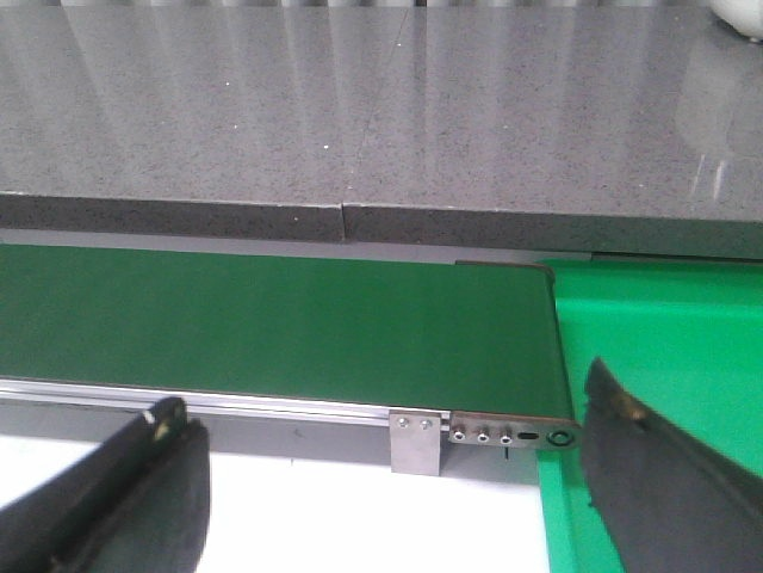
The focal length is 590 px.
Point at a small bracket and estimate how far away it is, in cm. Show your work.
Location: (414, 430)
Opposite edges: (391, 441), (440, 443)
Size in the image = √((440 − 391)² + (443 − 441)²) = 49 px
Physical size ≈ 3.3 cm
Depth = focal length × physical size ÷ size in the image = 590 × 3.3 ÷ 49 = 39.7 cm
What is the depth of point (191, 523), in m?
0.109
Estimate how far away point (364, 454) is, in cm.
43.4
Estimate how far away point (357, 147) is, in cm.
61.7
